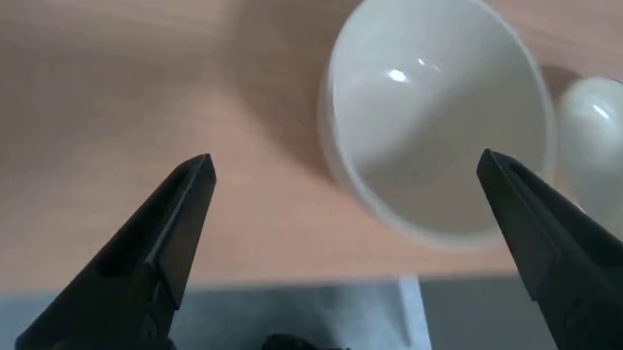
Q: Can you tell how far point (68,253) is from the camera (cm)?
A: 19.5
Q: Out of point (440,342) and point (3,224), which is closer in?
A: point (3,224)
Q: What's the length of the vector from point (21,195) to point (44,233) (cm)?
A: 2.2
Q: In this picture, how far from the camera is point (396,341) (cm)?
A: 102.0
